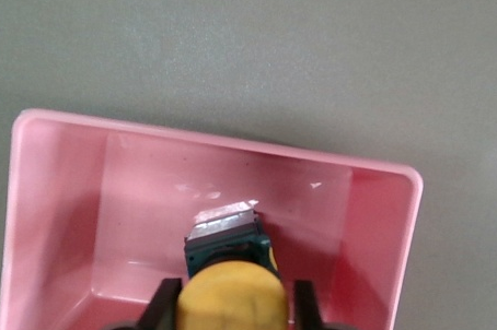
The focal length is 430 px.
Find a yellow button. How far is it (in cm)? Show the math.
Position in the image: (233, 305)
Opposite edges: (176, 316), (287, 316)
Size in pixels = 287 - 176 = 111 px
Physical size: about 3.8 cm
Distance from the camera = focal length * physical size / size in pixels = 430 * 3.8 / 111 = 14.7 cm
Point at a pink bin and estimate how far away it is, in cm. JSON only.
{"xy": [106, 193], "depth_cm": 21.4}
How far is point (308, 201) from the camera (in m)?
0.22
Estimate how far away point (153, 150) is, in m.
0.21
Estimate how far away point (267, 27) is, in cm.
20.9
